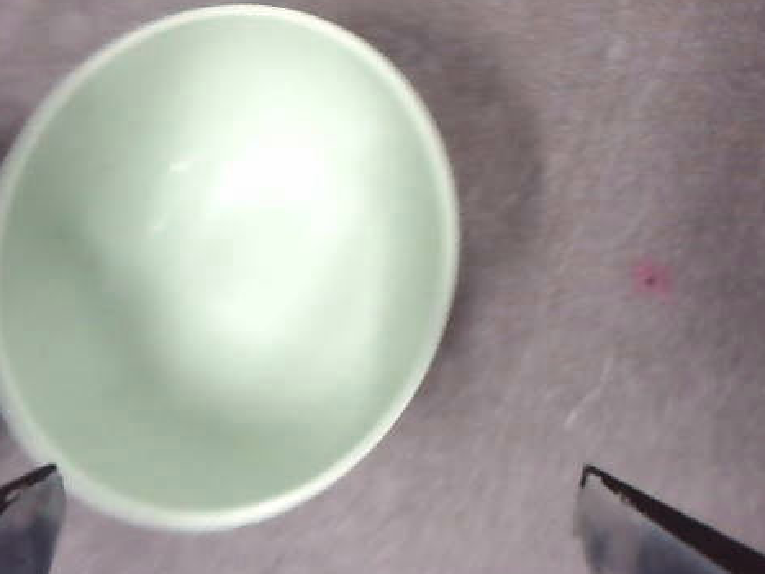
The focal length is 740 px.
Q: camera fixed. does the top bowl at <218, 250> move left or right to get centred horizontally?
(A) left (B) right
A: B
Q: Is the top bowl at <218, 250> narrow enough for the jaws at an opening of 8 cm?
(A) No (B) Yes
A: A
